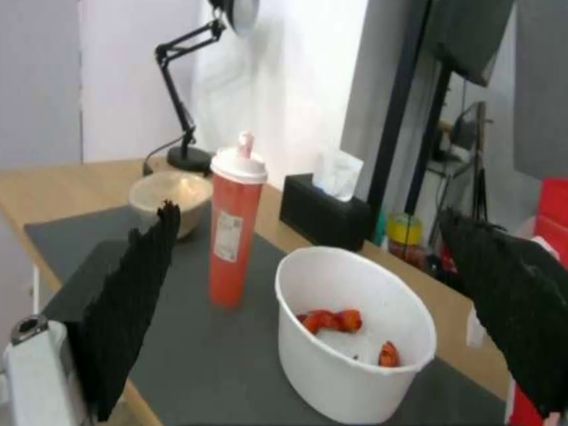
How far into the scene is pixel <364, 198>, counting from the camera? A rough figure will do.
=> 45 inches from the camera.
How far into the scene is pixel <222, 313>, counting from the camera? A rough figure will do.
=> 21 inches from the camera.
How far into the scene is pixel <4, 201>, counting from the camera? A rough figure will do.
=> 25 inches from the camera.
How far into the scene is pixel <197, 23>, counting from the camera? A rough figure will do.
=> 49 inches from the camera.
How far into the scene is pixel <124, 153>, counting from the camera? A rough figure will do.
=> 52 inches from the camera.
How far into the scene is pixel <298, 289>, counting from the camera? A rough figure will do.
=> 21 inches from the camera.
